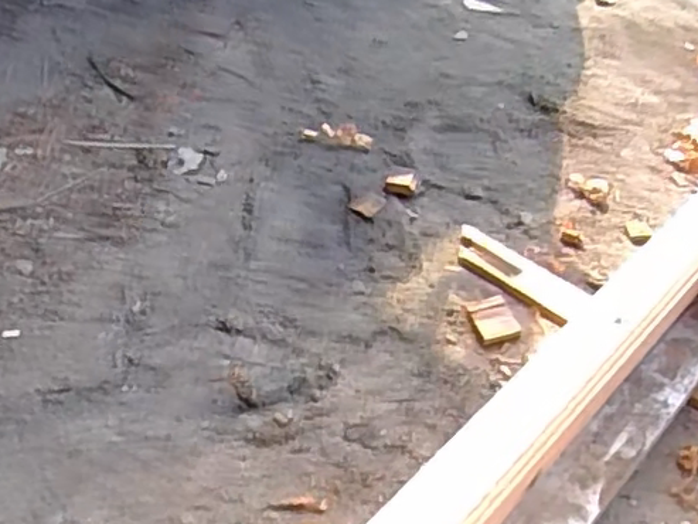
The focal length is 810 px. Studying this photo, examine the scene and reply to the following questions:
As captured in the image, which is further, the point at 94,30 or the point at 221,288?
the point at 94,30

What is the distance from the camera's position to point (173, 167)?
1.11m

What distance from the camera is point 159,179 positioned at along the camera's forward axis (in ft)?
3.58

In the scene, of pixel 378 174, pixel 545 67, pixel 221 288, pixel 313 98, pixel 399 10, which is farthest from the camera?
pixel 399 10

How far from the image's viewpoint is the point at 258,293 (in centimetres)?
94.0

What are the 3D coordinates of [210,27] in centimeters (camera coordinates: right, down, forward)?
(-23.7, -40.1, 138.7)

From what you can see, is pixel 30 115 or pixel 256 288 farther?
pixel 30 115

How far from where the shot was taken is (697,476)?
776 mm

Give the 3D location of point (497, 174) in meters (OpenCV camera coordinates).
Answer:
(0.212, -0.124, 1.154)

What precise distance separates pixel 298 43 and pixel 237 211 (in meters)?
0.46

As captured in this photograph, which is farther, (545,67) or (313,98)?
(545,67)

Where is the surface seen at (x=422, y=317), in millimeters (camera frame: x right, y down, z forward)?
(84, 64, 923)

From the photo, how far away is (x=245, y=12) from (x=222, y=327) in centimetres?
75.5

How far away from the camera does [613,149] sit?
122.3 centimetres

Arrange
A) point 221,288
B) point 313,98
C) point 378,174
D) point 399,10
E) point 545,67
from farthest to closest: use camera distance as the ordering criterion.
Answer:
point 399,10
point 545,67
point 313,98
point 378,174
point 221,288

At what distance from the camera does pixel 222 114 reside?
3.972 feet

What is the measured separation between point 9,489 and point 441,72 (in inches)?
37.39

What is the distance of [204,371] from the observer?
33.56 inches

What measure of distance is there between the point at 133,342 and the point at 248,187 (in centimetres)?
30.3

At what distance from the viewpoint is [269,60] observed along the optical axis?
4.370 feet

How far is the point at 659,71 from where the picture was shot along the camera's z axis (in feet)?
4.64

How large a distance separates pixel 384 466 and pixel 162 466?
209 millimetres

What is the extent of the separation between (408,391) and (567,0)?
109.1cm
